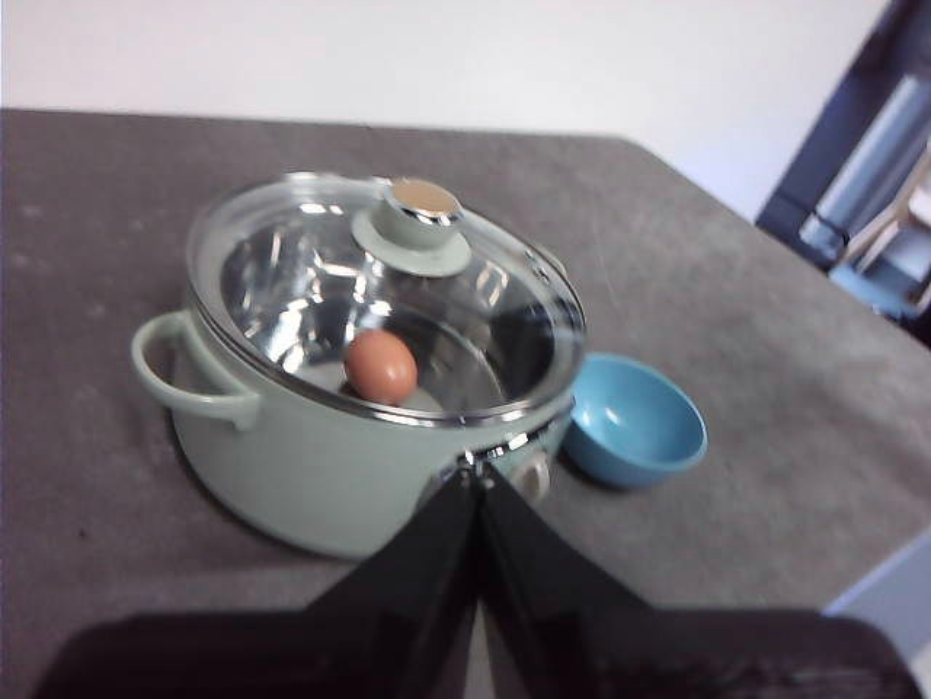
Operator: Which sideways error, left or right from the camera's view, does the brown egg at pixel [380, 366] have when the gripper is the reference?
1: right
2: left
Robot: 2: left
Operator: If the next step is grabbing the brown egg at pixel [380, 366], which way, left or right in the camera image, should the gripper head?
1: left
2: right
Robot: 1: left
